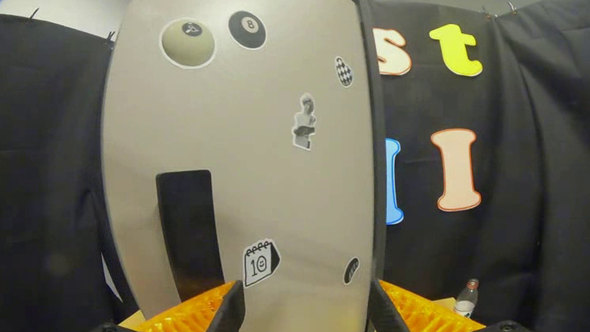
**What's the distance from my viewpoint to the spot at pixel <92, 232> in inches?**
30.7

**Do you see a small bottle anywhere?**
Yep.

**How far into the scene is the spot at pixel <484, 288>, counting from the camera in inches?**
25.8

